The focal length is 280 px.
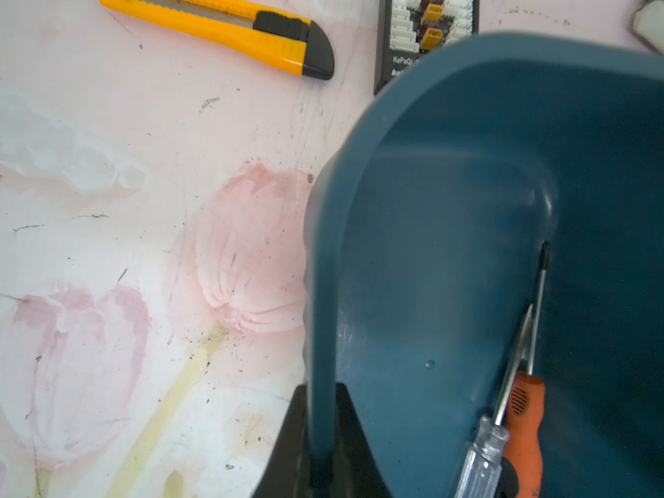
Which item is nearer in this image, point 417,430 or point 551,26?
point 417,430

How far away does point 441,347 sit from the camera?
0.17 meters

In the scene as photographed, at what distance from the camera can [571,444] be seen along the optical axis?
16.5 centimetres

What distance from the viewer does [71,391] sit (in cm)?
16.4

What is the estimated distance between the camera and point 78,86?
0.17 meters

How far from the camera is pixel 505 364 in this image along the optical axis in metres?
0.18

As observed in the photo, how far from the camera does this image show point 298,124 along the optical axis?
0.630 ft

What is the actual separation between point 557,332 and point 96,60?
1.090 ft

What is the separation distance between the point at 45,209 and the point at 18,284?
0.04 metres

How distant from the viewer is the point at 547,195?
6.40 inches

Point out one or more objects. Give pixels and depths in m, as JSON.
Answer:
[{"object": "yellow utility knife", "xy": [228, 30], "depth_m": 0.176}, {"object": "black connector board", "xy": [423, 35], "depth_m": 0.193}, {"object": "orange-handled screwdriver", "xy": [523, 422], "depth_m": 0.175}]

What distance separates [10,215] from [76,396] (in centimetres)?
11.3

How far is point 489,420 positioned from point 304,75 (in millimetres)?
238

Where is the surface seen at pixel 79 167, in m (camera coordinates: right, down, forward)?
(-0.163, -0.049, 0.172)

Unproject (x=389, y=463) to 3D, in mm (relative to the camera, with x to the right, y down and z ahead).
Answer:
(34, 119, 170)

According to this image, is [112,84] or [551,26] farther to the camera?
[551,26]

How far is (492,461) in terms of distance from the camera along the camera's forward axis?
174 millimetres
